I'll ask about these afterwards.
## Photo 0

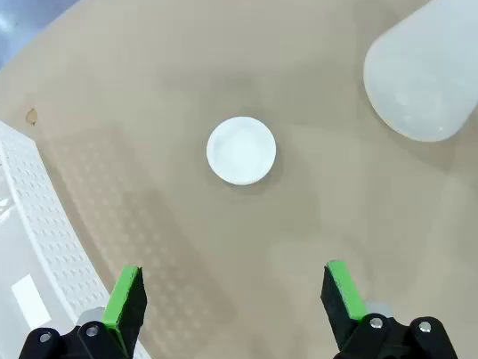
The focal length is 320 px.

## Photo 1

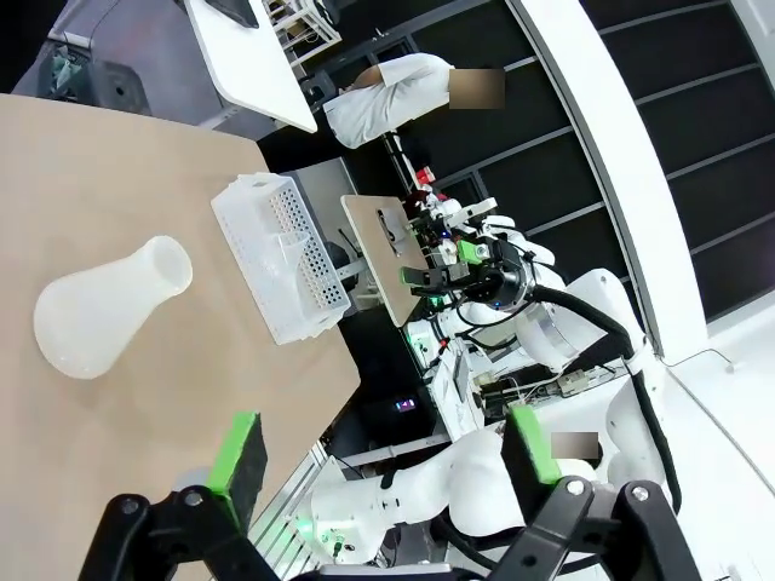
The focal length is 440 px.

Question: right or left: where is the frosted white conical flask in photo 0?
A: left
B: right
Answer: B

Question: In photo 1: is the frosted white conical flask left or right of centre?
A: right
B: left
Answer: B

